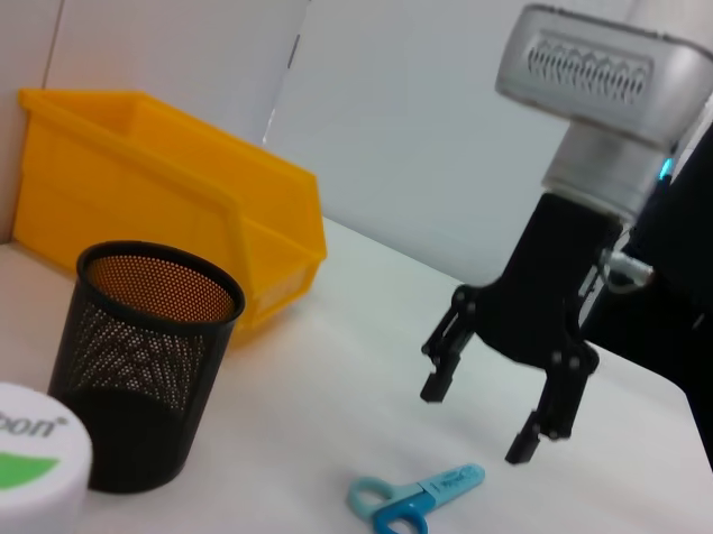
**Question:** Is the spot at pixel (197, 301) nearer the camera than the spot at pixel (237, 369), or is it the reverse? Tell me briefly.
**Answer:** The spot at pixel (197, 301), by the look of it.

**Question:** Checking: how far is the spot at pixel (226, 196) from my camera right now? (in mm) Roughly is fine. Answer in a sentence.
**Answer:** That's 451 millimeters.

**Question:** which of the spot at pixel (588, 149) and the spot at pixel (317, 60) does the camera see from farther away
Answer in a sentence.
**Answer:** The spot at pixel (317, 60) is more distant.

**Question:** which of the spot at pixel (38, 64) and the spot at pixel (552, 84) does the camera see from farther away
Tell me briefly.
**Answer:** Probably the spot at pixel (38, 64).

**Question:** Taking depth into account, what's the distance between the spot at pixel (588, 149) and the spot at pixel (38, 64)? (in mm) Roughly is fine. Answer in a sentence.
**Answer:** It comes to 379 millimeters.

